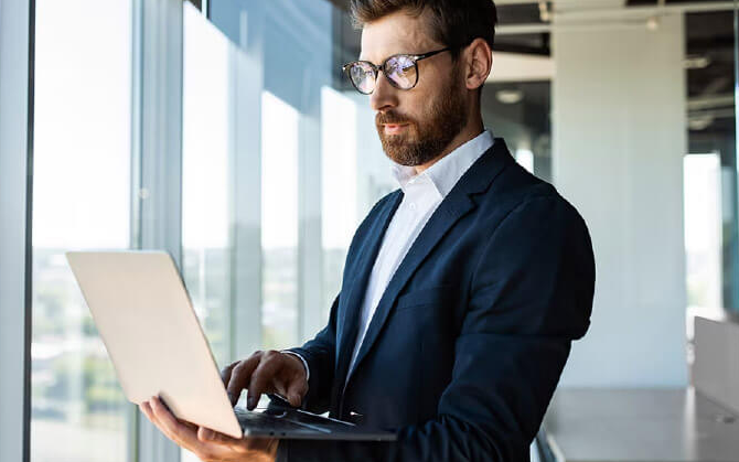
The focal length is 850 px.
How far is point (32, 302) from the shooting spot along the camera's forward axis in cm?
215

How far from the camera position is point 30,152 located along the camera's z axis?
6.90 ft

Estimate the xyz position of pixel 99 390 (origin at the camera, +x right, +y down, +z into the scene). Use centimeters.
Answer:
(-85, 50, 266)

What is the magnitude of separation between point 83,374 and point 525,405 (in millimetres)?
1743

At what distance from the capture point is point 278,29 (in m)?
3.49

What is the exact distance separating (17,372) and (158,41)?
1429 mm

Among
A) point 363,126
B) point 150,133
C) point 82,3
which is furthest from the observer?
point 363,126

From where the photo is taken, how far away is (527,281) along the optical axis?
1213 millimetres

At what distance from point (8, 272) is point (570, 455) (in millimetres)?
2135

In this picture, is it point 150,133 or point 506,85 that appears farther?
point 506,85

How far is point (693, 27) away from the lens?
4632 millimetres

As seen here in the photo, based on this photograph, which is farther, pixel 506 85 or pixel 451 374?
pixel 506 85

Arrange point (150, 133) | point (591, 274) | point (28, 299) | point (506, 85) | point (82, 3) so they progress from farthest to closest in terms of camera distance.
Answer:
point (506, 85), point (150, 133), point (82, 3), point (28, 299), point (591, 274)

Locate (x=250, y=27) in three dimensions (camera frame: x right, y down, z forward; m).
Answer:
(-0.48, -0.82, 3.38)

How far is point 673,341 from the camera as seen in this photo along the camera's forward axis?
464cm

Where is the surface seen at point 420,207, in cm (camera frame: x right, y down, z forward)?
(10, -4, 157)

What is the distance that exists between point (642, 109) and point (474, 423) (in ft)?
12.8

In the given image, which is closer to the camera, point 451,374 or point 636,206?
point 451,374

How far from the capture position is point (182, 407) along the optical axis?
111 cm

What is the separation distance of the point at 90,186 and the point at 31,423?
745 mm

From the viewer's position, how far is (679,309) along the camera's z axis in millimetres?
4633

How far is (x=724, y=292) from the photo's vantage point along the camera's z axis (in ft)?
14.7

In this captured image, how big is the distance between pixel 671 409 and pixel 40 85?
3.31 m
